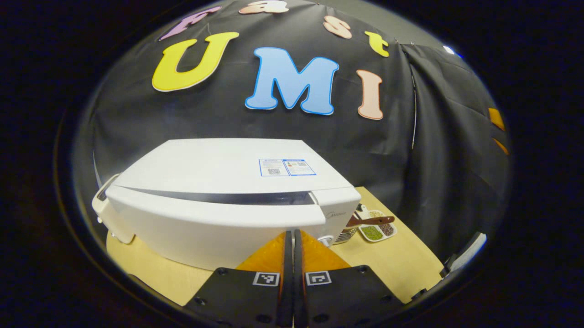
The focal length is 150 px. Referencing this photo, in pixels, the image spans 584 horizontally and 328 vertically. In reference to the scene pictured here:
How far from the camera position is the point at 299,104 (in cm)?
51.2

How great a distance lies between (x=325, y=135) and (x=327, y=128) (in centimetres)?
3.6

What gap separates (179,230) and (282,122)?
0.503 metres

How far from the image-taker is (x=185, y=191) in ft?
0.487

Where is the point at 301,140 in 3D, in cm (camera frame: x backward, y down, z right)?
(-43.7, -9.0, 2.9)

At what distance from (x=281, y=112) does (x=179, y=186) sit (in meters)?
0.456

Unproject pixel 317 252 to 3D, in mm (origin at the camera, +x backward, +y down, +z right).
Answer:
(-95, 76, 20)

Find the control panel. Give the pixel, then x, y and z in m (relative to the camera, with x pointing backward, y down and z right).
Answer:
[337,207], at (-0.191, 0.065, 0.065)

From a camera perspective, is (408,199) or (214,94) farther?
(408,199)

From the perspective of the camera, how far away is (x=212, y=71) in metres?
0.340

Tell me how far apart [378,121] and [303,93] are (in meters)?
0.434

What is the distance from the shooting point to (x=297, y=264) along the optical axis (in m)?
0.077

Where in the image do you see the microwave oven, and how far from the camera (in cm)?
(228, 164), 23.4 cm

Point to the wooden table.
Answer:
(388, 269)

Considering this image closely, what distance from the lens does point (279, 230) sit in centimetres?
13.7

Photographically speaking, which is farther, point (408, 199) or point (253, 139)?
point (408, 199)

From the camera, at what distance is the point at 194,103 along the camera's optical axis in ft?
1.251

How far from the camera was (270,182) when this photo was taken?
199 mm

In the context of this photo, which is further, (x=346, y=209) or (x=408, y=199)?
(x=408, y=199)

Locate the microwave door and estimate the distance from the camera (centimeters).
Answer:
[215,223], 12.0 centimeters

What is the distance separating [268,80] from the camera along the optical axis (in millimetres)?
441
